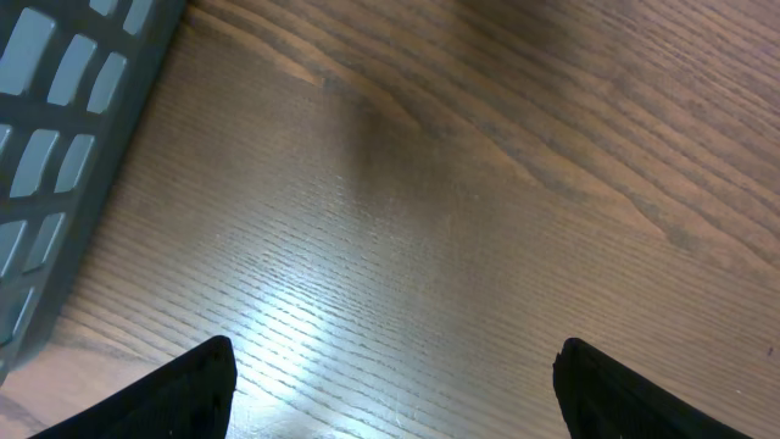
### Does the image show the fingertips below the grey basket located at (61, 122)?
yes

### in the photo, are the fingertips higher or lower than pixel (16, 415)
higher

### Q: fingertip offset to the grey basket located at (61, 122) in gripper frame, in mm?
123 mm left; 41 mm up; 76 mm forward

